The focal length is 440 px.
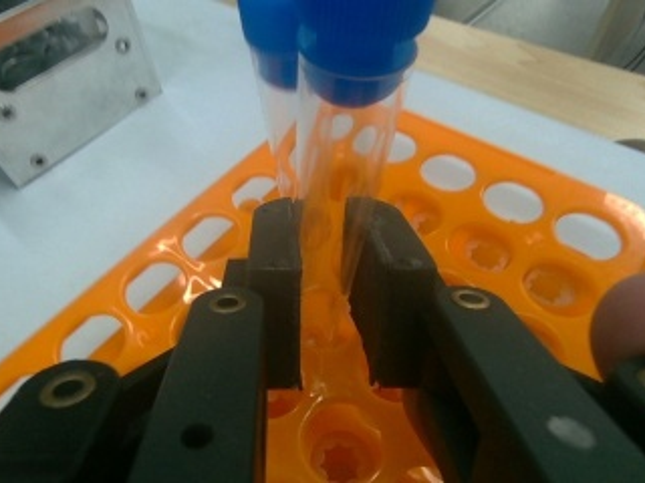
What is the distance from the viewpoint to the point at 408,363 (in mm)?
82

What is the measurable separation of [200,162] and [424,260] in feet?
0.578

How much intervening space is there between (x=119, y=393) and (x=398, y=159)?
12.4 centimetres

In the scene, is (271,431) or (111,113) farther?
(111,113)

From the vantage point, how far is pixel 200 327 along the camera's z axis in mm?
67

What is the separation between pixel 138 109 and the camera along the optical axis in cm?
25.6

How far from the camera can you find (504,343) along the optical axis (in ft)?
0.214

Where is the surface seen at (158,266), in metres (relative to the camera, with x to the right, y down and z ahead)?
(-0.051, 0.008, 0.133)

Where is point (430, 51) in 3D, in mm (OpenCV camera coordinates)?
(77, -137, 319)

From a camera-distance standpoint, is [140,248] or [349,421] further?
[140,248]

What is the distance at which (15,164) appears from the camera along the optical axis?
21.1cm

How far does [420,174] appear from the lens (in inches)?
5.88

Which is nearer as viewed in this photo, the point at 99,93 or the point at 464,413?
the point at 464,413

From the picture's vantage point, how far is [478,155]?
0.153 m

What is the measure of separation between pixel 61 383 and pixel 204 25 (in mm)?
314

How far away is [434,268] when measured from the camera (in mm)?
78

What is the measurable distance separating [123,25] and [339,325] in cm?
21.4

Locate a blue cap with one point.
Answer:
[359, 61]
